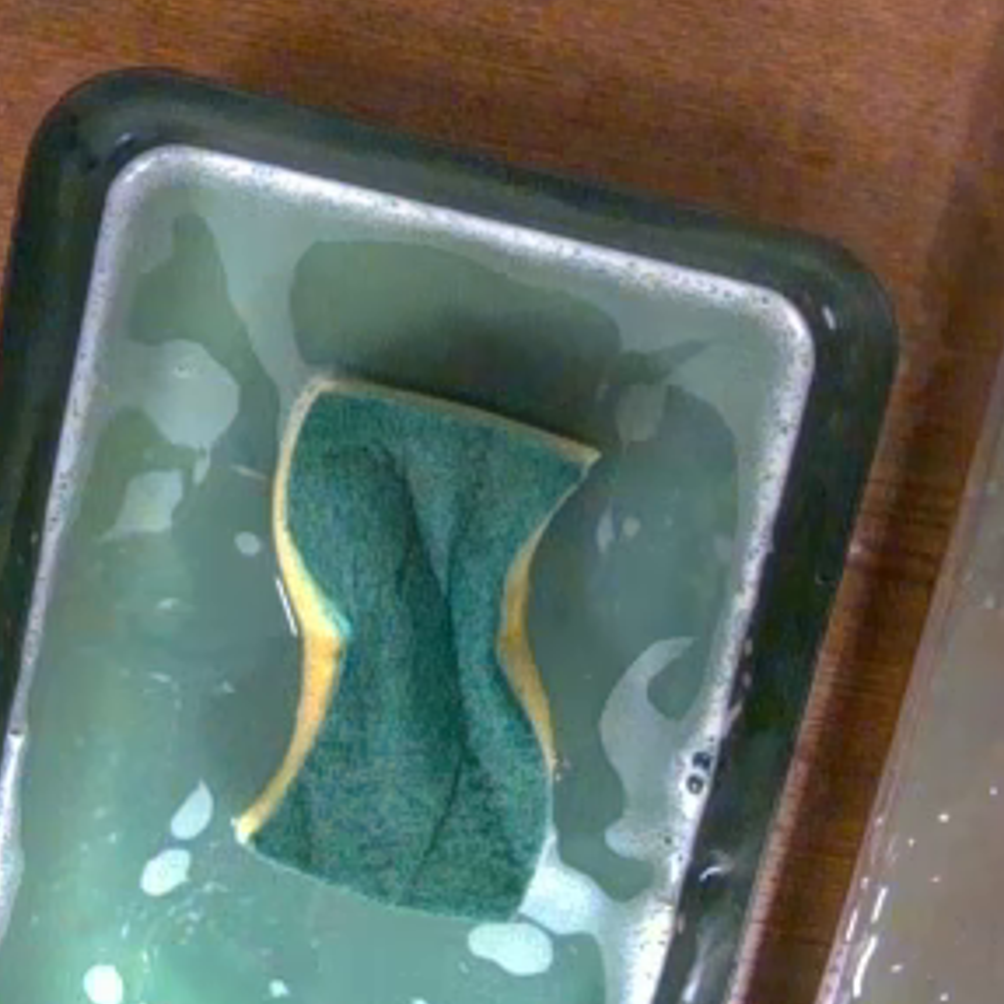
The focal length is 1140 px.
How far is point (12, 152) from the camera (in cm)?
27.1
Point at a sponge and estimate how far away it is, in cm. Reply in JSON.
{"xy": [425, 484], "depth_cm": 25.6}
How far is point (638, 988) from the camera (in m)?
0.300
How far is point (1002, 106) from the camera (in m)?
0.287
